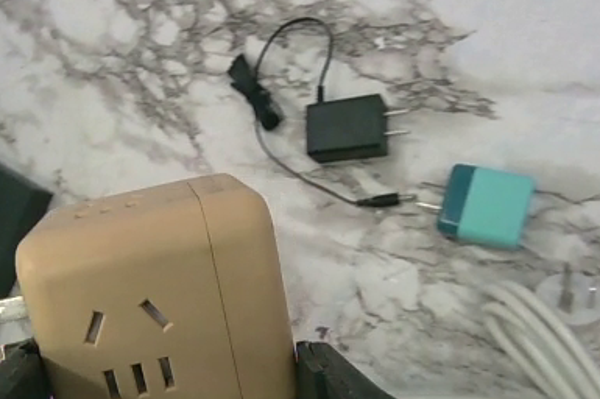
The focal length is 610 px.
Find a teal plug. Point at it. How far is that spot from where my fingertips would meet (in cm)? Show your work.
Where the fingertips would meet: pixel (186, 354), depth ≈ 14.9 cm
Teal plug: pixel (488, 200), depth ≈ 34.2 cm
Ahead = object depth − fingertip depth = 34.2 − 14.9 = 19.3 cm
Right of the fingertips ≈ 16.2 cm
Down from the fingertips ≈ -6.1 cm
Total distance = √(ahead² + right² + down²) = √(19.3² + 16.2² + (-6.1)²) = 25.9 cm
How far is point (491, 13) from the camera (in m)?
0.38
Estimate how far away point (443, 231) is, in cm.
35.7
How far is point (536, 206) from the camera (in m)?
0.35
